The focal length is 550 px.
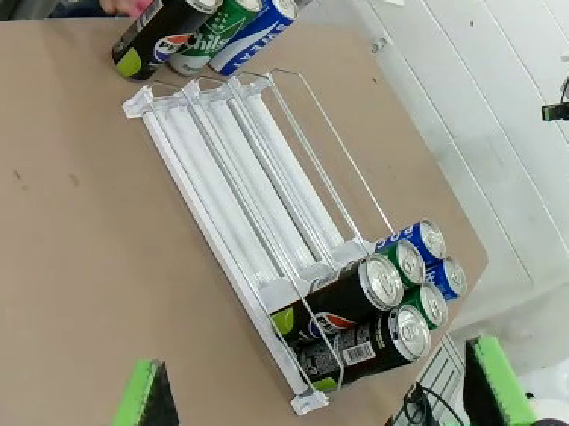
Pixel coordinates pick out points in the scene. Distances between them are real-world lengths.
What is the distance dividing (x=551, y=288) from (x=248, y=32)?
1773 millimetres

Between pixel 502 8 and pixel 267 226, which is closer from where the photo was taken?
pixel 267 226

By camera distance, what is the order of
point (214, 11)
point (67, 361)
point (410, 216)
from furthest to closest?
point (410, 216)
point (214, 11)
point (67, 361)

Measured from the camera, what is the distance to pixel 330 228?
728 mm

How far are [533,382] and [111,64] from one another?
0.892m

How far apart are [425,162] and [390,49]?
3.863 feet

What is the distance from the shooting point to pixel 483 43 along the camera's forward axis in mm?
1898

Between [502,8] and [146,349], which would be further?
[502,8]

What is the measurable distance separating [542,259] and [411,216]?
1297mm

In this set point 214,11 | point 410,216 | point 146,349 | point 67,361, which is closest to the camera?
point 67,361

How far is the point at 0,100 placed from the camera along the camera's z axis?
0.457 m

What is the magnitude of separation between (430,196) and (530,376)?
1.330ft

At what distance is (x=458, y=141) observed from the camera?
2052 mm

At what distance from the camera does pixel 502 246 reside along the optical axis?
2.040m

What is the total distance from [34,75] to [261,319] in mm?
339

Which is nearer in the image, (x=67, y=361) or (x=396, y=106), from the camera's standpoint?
(x=67, y=361)

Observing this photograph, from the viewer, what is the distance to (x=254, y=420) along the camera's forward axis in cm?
51.4

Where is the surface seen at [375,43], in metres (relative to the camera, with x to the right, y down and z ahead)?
(0.362, -0.687, 2.133)

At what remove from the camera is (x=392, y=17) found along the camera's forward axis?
81.51 inches

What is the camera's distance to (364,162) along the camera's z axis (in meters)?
0.892

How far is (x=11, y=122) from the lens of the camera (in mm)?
456

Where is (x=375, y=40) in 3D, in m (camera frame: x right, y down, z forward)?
(0.361, -0.699, 2.130)

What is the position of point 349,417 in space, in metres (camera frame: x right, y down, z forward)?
(0.072, 0.238, 0.607)
